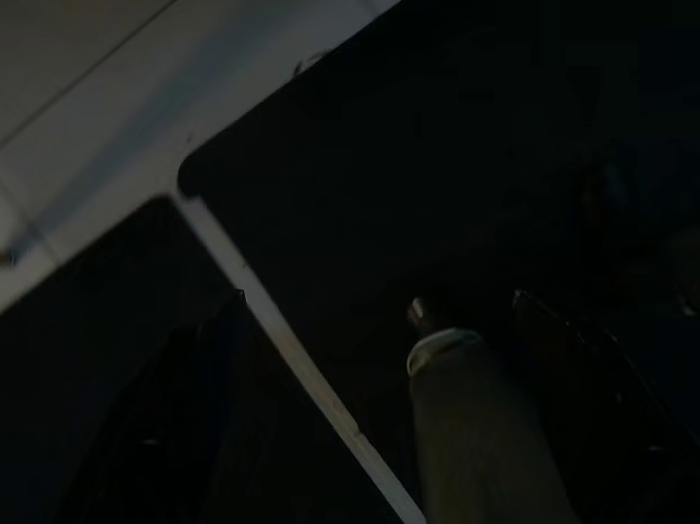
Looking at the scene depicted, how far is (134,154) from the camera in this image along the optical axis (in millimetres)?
641

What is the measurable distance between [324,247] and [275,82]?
0.235 meters

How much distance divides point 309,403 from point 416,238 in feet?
0.942

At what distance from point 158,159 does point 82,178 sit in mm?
123

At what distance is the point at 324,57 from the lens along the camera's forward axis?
1.962 ft

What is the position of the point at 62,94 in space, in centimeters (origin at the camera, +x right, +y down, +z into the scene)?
(-42.0, -24.4, 64.5)

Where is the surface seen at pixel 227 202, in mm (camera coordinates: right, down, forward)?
(-173, -84, 630)

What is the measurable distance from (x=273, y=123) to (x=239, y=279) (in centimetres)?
22.3

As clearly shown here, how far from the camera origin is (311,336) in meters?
0.636

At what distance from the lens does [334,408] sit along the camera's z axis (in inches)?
25.51

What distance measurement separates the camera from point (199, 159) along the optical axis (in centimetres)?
62.8

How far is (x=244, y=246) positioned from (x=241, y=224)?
0.030 meters

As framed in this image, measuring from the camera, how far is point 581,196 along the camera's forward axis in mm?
572

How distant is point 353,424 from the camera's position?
64.3 centimetres

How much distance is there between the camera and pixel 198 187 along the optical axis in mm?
634

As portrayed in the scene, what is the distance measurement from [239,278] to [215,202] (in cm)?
11.4

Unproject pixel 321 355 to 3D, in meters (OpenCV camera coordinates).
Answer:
(-0.040, 0.133, 0.638)

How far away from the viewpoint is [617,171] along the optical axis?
0.560 metres
